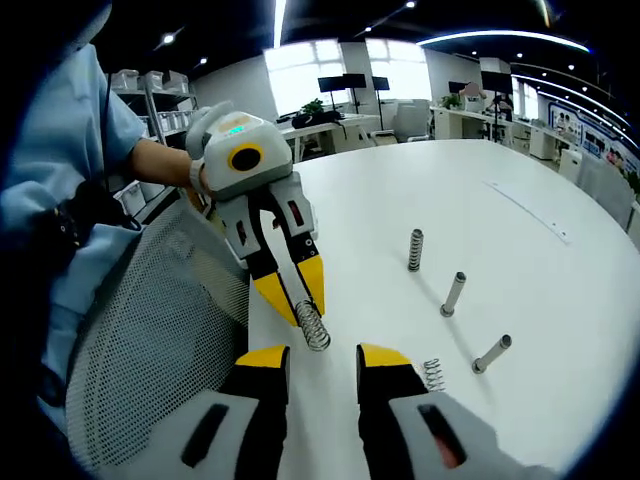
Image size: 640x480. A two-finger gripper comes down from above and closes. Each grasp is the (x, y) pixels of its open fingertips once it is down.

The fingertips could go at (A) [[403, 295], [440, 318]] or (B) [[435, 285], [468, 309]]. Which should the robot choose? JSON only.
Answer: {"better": "B", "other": "misses"}

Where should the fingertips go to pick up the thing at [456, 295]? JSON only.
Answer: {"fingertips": [[453, 276], [453, 317]]}

